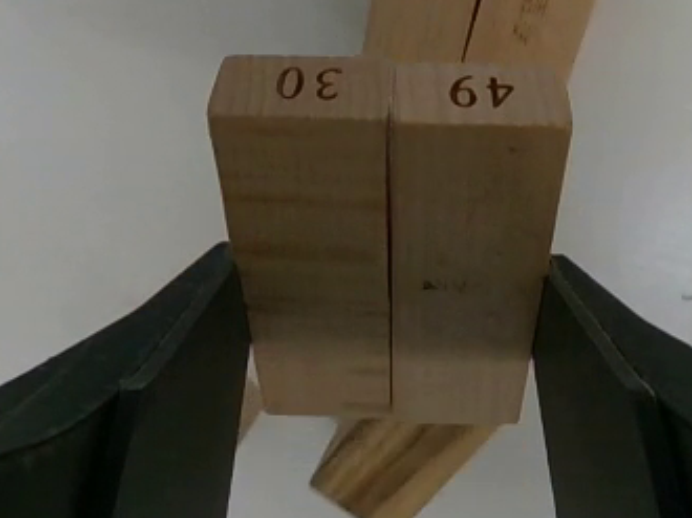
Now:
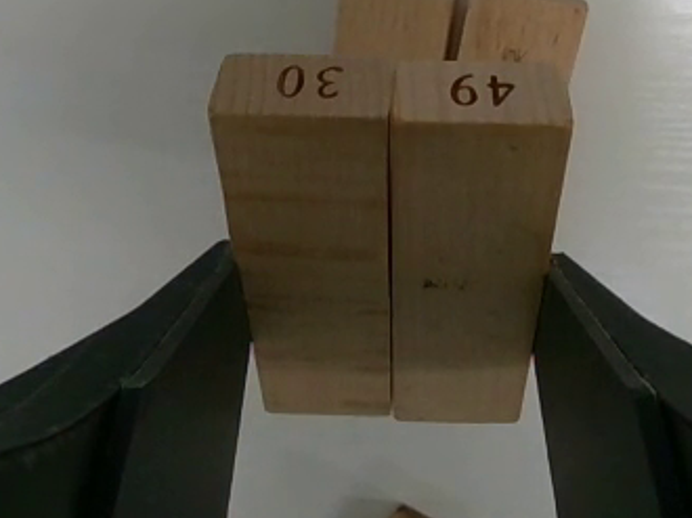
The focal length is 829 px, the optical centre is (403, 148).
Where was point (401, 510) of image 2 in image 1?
hidden
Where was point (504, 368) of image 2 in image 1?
moved
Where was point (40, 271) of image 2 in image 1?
[101, 41]
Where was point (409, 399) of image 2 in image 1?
moved
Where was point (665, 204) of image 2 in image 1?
out of view
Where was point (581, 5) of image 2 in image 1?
out of view
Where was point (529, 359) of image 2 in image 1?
on the gripper
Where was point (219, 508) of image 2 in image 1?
on the gripper
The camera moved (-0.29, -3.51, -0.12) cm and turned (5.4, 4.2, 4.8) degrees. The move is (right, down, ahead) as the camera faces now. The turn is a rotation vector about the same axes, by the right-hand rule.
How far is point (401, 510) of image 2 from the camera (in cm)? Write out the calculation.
Same point in image 1: hidden, so can't triangulate
Estimated depth ≈ 23.3 cm
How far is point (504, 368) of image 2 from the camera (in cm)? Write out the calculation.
Same point in image 1: it moved, so can't triangulate
Estimated depth ≈ 14.7 cm
